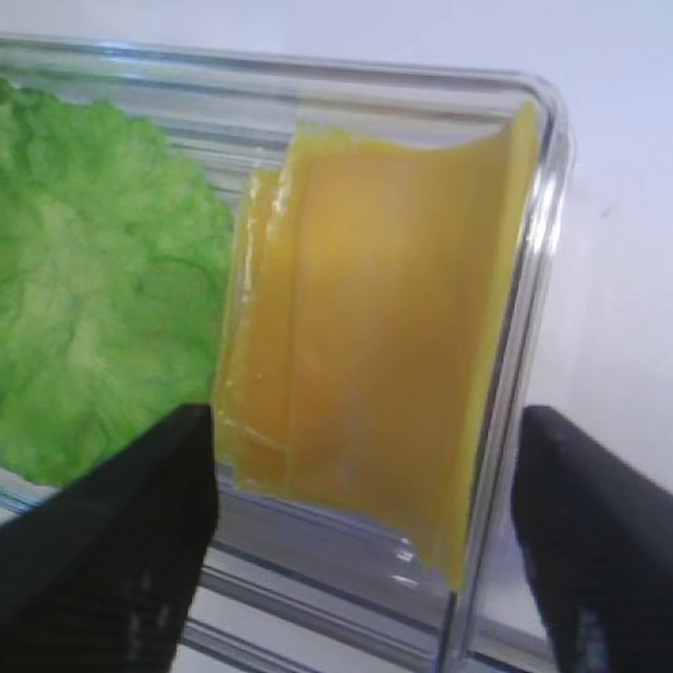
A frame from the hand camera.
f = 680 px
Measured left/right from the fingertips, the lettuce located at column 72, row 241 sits 9.0 cm left.
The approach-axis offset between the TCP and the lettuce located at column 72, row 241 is 10.4 cm.
